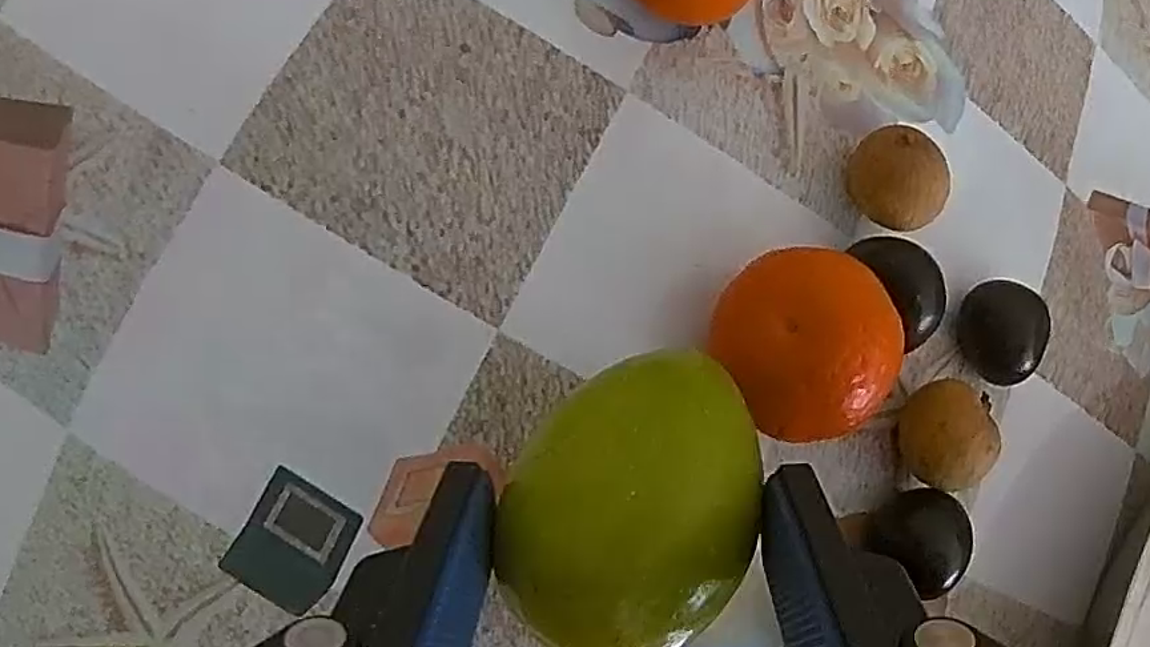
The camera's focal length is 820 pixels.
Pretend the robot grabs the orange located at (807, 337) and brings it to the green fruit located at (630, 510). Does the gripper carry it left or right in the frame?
left
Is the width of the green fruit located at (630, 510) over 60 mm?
no
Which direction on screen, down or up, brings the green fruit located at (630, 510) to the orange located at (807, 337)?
up
